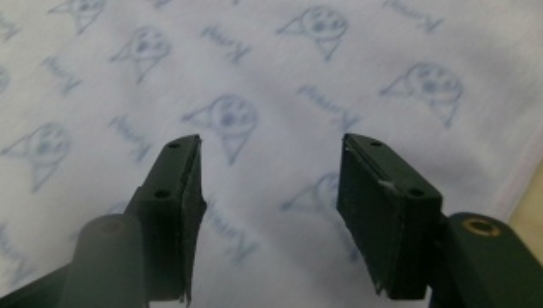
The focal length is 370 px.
What's the z-distance of the spot at (318, 7) from the camera? Roughly is fine.
Answer:
Roughly 7 inches.
how far between the spot at (234, 40) and the spot at (376, 236)
Roughly is fine.
Answer:
Straight line: 5 inches.
If you stretched a string from the spot at (318, 7) straight to the spot at (451, 156), how long would it be? Roughly is fine.
Answer:
approx 4 inches
From this vantage point, how far off is the spot at (451, 156)? Roughly is fine.
Answer:
I'd say 6 inches.
What is the distance between the camera and the spot at (386, 225)? Roughly is fine.
Answer:
Looks like 3 inches.
When you look at this picture and think about how far things are from the camera, which would you say is nearer, the spot at (234, 40) or the spot at (376, 236)?
Answer:
That's the spot at (376, 236).
How far does the spot at (205, 278) lie from the point of view of this shot? Roughly is fine.
Answer:
5 inches.
Tell me the distance from the camera to the spot at (535, 141). Roughly is fine.
Answer:
I'd estimate 6 inches.
